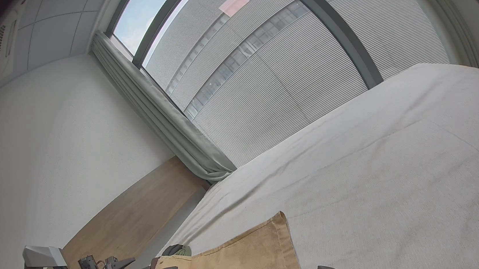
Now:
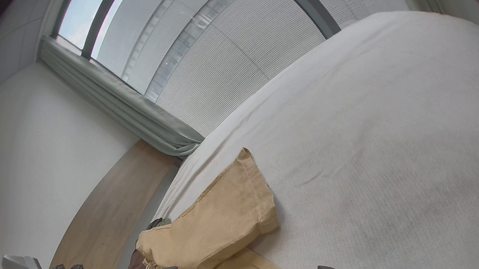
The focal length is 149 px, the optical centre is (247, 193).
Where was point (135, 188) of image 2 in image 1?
[161, 202]
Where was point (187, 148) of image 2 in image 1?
[217, 174]
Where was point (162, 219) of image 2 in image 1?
[182, 246]
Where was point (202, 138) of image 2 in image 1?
[234, 167]
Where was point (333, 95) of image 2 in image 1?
[378, 180]
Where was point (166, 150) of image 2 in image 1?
[198, 172]
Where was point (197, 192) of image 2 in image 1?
[223, 234]
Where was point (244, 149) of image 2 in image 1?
[280, 213]
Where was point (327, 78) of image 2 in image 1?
[373, 150]
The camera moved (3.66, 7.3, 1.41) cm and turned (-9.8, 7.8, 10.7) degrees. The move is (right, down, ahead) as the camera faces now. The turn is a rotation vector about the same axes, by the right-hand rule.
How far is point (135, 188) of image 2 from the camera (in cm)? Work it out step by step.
Same point in image 1: (161, 202)
Lens distortion: too large to triangulate
Estimated depth ~ 97.2 cm
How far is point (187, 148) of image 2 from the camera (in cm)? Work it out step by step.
Same point in image 1: (217, 174)
Lens distortion: small
With the camera's turn undone = (217, 174) rotated by (9.8, -7.8, -10.7) degrees = (188, 155)
Disparity in y = 155 - 148 = 7 px, too small to triangulate
Estimated depth ~ 123.1 cm
